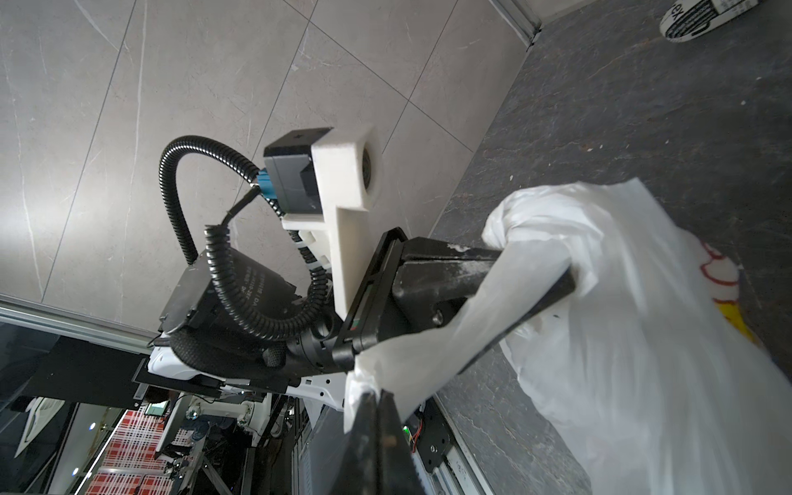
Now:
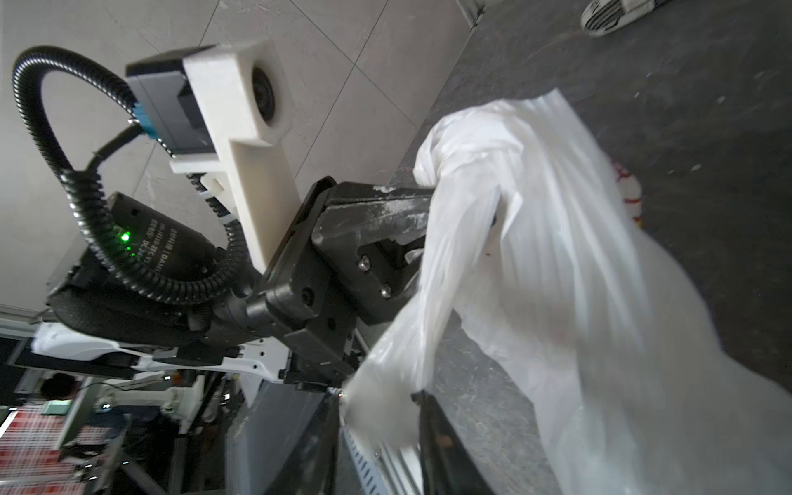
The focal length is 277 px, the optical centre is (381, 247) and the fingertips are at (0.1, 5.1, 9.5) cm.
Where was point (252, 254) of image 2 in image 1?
[337, 301]
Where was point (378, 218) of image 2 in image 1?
[457, 277]
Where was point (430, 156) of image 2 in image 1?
[501, 224]
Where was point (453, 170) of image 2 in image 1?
[522, 237]
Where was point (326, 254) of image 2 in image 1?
[405, 307]
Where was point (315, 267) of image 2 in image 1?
[394, 318]
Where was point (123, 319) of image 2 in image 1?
[222, 357]
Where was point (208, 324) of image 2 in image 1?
[283, 358]
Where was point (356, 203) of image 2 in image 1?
[432, 260]
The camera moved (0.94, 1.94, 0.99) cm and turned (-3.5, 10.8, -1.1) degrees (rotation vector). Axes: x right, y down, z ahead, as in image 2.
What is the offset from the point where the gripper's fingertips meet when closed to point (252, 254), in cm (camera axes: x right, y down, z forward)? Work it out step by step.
In image 1: (337, 301)
Lens distortion: small, but non-square pixels can throw off triangulation
Depth by eye ~ 13.2 cm
Right of the camera = (x - centre x) * depth / focal length = (252 - 381) * 13.2 / 277 = -6.1 cm
Down from the camera = (y - centre y) * depth / focal length = (254 - 247) * 13.2 / 277 = 0.3 cm
Offset = (right, down, depth) - fingertips = (-6.1, 0.3, 13.2) - (0.1, 5.1, 9.5) = (-6.2, -4.8, 3.7) cm
Would the fingertips close on that exact spot? no
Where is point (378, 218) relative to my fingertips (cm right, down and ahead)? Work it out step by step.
In image 1: (457, 277)
Lens distortion: small, but non-square pixels can throw off triangulation
Depth by eye ~ 12.5 cm
Right of the camera = (x - centre x) * depth / focal length = (378 - 381) * 12.5 / 277 = -0.1 cm
Down from the camera = (y - centre y) * depth / focal length = (218 - 247) * 12.5 / 277 = -1.3 cm
Offset = (right, down, depth) - fingertips = (-0.1, -1.3, 12.5) - (0.1, 5.1, 9.5) = (-0.2, -6.4, 3.0) cm
Would the fingertips close on that exact spot? no
